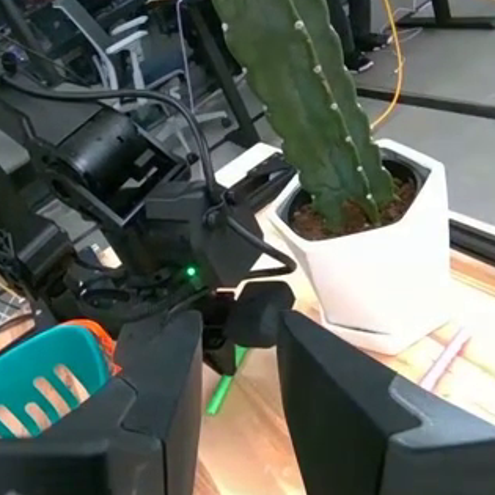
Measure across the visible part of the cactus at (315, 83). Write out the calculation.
Physical size ≈ 6.0 cm
Edges: (264, 103), (348, 72)
Size in the image = √((348 - 264)² + (103 - 72)²) = 90 px
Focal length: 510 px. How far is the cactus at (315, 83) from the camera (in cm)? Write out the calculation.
Depth = focal length · physical size / size in the image = 510 · 6.0 / 90 = 34.0 cm
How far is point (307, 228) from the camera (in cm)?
43.7
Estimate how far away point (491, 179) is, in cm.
181.1
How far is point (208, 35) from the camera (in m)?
2.61
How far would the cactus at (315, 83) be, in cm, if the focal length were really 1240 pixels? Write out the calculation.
Depth = focal length · physical size / size in the image = 1240 · 6.0 / 90 = 82.7 cm
